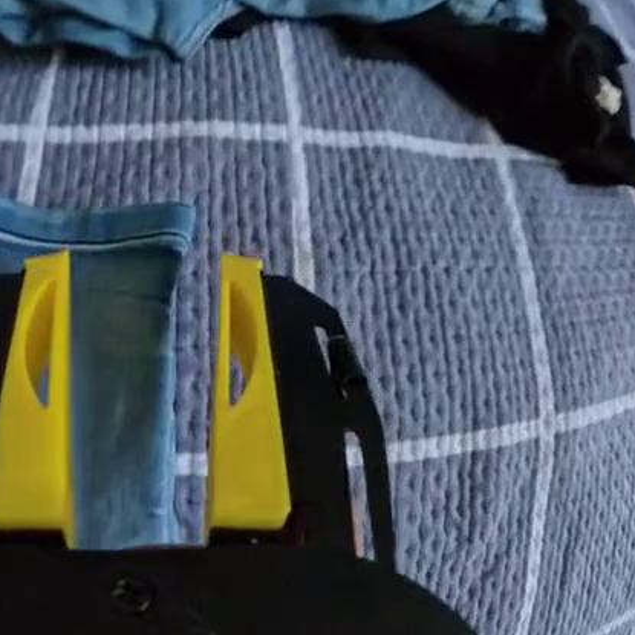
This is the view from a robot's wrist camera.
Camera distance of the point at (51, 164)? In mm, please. Around 199 mm.
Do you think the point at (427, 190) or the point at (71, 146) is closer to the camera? The point at (71, 146).
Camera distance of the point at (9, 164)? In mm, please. Around 190 mm.
